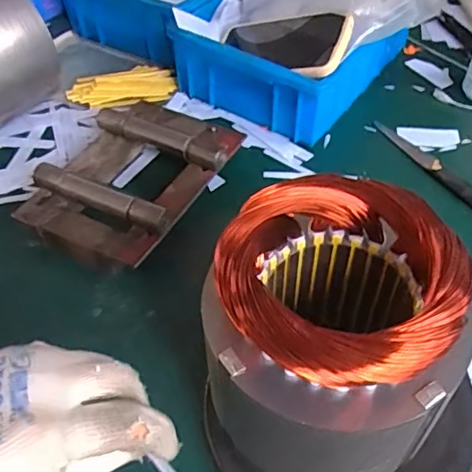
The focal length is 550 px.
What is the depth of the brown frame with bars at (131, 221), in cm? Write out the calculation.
Endpoints: (182, 114), (67, 254)
True size ≈ 17.4 cm
Apparent size = √((182 − 67)² + (254 − 114)²) = 181 px
Depth = focal length × true size ÷ apparent size = 550 × 17.4 ÷ 181 = 52.9 cm
